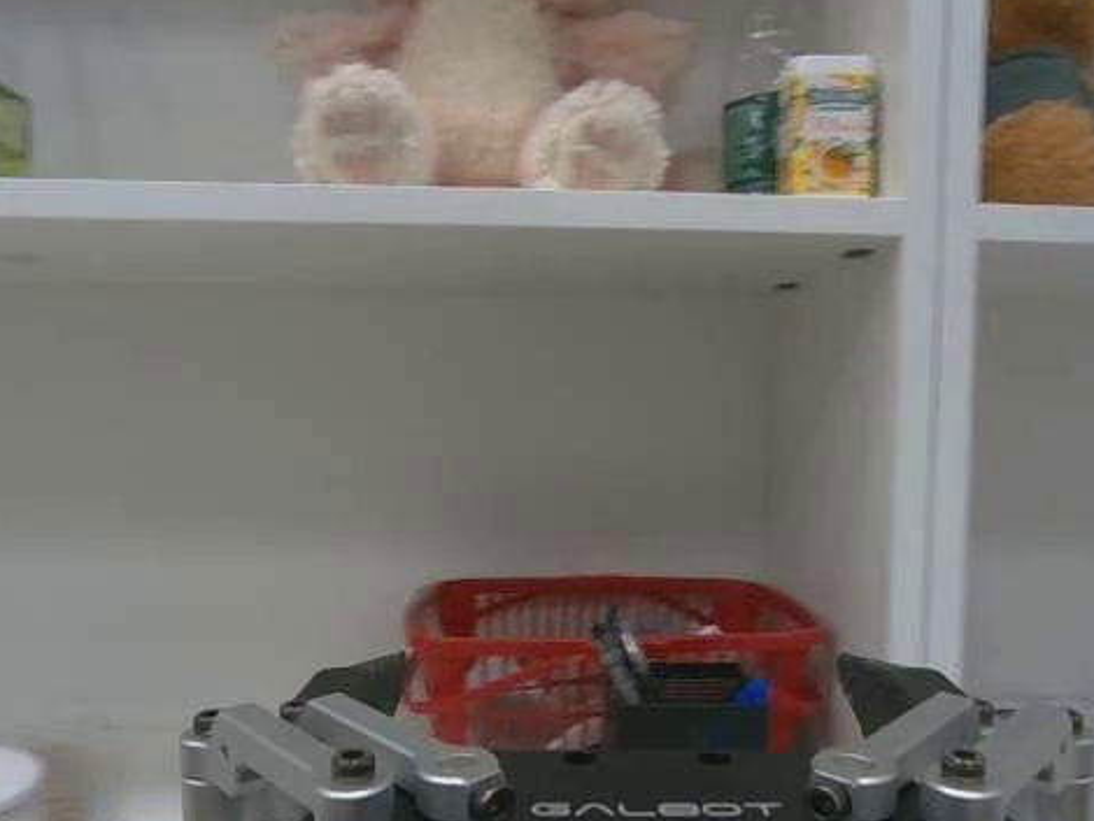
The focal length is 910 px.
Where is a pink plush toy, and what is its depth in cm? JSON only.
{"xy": [501, 66], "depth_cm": 52.0}
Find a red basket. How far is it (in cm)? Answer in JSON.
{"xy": [510, 675], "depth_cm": 49.8}
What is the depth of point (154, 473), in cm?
66.5
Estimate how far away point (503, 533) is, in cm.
68.3
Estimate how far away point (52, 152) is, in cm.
64.7
